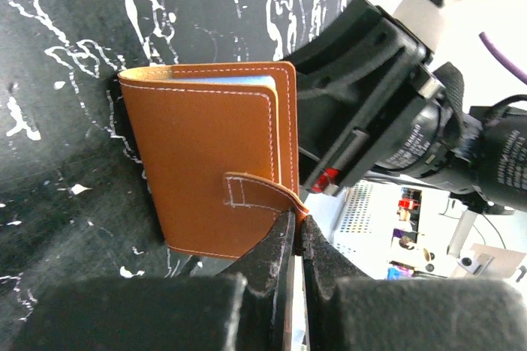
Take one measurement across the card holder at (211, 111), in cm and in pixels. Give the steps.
Real size ~ 7.6 cm
Edge pixels: (145, 167), (297, 153)
Size in the image = sqrt((297 - 145)**2 + (167 - 153)**2) = 153 px
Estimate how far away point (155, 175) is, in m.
0.161
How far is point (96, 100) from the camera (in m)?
0.137
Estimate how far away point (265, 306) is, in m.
0.045
